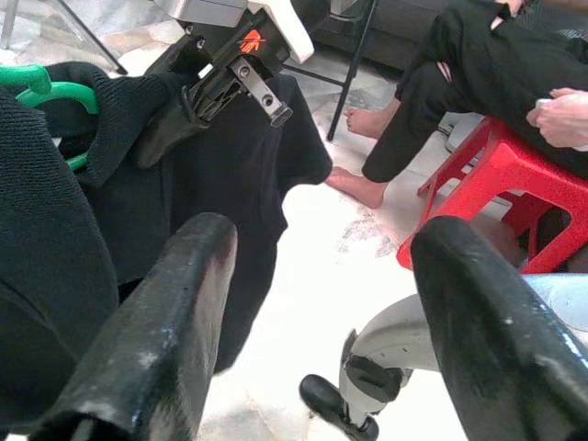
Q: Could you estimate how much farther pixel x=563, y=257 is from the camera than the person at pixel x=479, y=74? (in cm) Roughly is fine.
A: Approximately 12 cm.
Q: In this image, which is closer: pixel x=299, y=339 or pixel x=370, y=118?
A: Pixel x=299, y=339.
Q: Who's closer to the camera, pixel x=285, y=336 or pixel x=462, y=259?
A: Pixel x=462, y=259.
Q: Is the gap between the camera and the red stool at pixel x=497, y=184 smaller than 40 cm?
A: No.
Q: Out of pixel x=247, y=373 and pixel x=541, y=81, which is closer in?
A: Pixel x=541, y=81.
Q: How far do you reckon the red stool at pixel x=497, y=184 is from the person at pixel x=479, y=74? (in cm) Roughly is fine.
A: Approximately 23 cm.
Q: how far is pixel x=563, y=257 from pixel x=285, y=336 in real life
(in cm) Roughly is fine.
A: Approximately 69 cm.
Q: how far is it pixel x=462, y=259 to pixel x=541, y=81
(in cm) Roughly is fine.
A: Approximately 80 cm.
